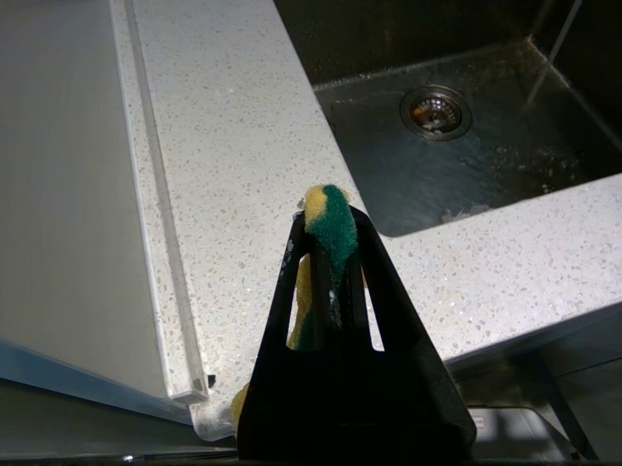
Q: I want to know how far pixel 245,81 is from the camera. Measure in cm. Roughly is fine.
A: 43
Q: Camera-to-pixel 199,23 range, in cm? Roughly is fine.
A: 47
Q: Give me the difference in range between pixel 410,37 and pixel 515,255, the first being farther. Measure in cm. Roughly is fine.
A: 36
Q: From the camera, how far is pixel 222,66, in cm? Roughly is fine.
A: 43
